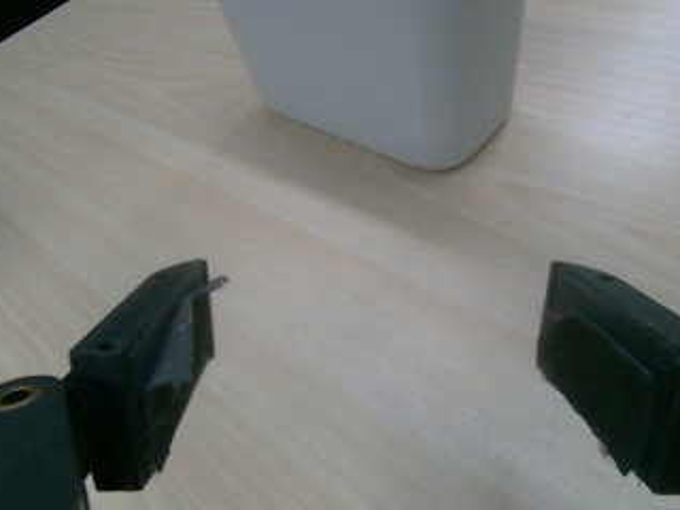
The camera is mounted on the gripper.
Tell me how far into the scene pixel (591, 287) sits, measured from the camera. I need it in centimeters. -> It's roughly 8.3 cm from the lens.
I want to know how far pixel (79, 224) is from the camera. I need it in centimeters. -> It's roughly 25.7 cm from the lens.
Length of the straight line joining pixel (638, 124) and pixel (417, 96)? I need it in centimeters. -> It comes to 11.2 cm.
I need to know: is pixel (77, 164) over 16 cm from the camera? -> yes
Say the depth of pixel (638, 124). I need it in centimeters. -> Around 21.6 cm.
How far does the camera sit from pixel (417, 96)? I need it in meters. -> The depth is 0.187 m.
